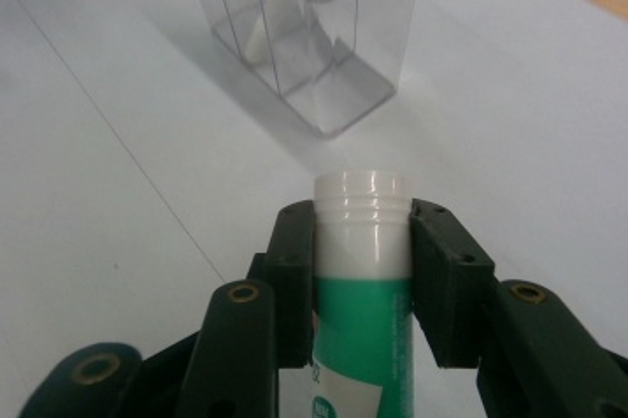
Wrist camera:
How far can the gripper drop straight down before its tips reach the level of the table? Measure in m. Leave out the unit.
0.070
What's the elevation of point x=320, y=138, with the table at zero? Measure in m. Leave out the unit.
0.000
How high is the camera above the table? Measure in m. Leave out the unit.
0.175
